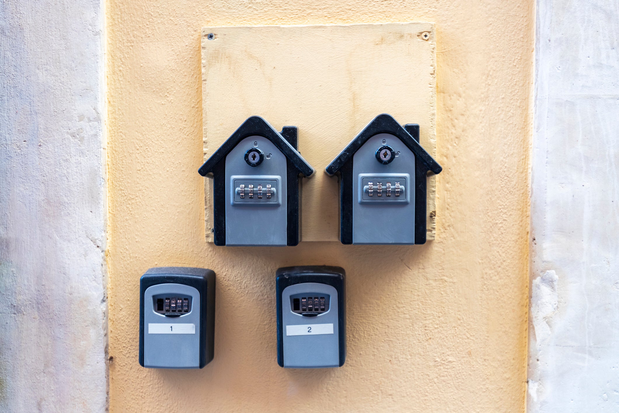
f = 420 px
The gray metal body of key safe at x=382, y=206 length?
5.1 inches
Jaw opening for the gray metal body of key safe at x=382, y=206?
2.8 inches
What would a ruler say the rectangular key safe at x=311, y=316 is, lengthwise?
4.9 inches
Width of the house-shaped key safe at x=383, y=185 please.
5.9 inches
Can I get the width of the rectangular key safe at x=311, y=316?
3.3 inches
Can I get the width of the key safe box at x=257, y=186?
5.9 inches
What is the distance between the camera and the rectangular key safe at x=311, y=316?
20.7 inches
